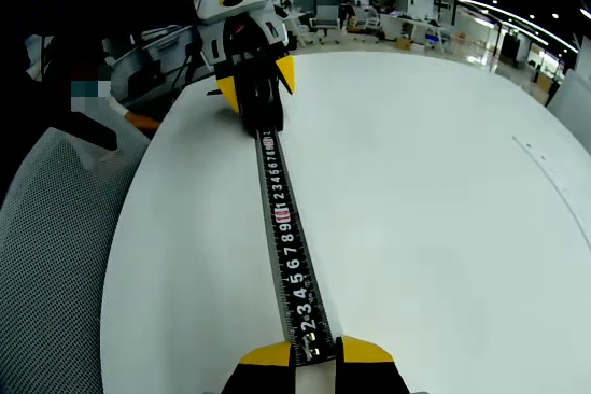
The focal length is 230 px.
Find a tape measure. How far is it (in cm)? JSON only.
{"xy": [300, 306], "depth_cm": 12.8}
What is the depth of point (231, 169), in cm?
21.4
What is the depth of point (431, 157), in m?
0.212
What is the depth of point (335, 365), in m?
0.118
